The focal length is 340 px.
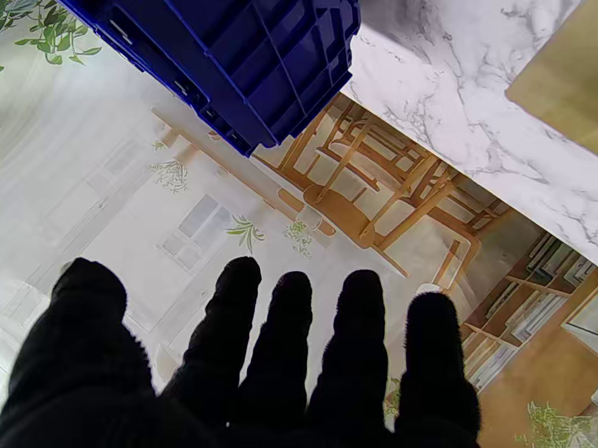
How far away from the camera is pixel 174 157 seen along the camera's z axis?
715mm

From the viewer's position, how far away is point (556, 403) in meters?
0.665

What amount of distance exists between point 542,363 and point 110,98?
3.336ft

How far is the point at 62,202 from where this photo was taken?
0.669 m

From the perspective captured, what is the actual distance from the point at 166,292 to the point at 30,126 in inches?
18.88

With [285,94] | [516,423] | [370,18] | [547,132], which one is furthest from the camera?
[516,423]

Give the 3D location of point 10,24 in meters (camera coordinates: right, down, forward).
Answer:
(-0.644, -0.448, 0.692)

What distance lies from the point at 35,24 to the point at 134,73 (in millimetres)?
227

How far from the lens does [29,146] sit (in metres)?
0.680

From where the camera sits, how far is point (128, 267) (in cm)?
65.7

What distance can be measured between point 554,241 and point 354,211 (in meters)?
0.359

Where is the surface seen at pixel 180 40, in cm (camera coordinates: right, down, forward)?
(-5.0, -7.7, 14.0)

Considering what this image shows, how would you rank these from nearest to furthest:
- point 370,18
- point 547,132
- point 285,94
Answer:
point 285,94
point 547,132
point 370,18

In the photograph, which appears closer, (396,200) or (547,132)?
(547,132)

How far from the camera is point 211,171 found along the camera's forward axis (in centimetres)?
71.2

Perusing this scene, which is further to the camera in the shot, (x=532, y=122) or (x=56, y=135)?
(x=56, y=135)

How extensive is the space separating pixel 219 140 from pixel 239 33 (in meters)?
0.601

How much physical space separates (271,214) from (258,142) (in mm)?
457

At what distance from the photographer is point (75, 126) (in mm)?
701

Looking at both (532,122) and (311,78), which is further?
(532,122)

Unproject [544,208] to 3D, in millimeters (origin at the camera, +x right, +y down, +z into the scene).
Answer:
(236, -15, 364)

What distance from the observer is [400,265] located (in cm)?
71.2

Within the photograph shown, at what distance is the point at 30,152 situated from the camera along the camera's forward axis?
2.225 ft
